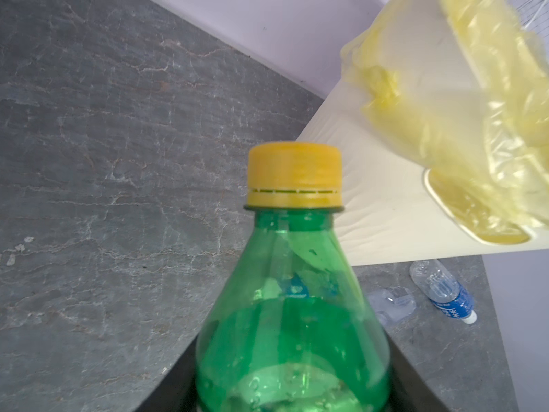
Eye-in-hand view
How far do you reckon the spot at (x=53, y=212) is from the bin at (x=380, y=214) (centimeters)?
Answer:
Roughly 34.8 cm.
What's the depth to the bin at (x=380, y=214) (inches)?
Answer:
Roughly 8.3 in.
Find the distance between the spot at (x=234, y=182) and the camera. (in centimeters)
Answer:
Roughly 37.5 cm.
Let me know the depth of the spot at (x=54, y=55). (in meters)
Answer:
Roughly 0.319 m.
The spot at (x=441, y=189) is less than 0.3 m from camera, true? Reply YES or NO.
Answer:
YES.
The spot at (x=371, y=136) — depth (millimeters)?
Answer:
Roughly 184 mm.
